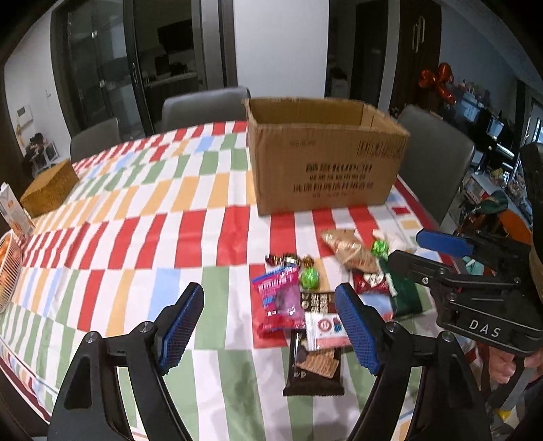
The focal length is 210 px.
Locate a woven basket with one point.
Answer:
(49, 192)

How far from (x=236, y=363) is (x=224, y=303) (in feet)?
0.245

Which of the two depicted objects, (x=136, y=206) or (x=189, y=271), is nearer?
(x=189, y=271)

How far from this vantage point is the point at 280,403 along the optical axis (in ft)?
0.512

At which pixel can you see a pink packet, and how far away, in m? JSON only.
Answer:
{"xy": [282, 302], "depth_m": 0.212}

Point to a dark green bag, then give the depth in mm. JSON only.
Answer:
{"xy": [406, 292], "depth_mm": 223}

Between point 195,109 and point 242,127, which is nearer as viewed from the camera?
point 242,127

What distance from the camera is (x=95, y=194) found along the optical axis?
40.5cm

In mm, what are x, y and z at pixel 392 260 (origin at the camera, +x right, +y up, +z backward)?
(94, -22, -138)

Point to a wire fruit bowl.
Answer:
(8, 271)

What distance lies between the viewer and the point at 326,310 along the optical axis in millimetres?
212

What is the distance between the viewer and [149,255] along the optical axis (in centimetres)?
28.2

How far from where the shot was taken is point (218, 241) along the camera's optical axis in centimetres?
30.0

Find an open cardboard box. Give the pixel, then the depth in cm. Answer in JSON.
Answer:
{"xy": [326, 159], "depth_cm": 25.7}

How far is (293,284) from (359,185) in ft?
0.616

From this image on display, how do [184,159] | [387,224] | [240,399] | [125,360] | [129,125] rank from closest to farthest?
[125,360]
[240,399]
[387,224]
[184,159]
[129,125]

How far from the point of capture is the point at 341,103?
12.65 inches

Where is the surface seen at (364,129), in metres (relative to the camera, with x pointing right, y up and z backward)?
(0.122, 0.129, -0.225)

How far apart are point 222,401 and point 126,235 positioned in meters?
0.305

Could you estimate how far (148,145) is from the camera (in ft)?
1.856

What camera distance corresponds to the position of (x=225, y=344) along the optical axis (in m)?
0.202

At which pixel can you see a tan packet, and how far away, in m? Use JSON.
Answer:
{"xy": [350, 251], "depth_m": 0.239}

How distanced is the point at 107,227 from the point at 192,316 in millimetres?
370
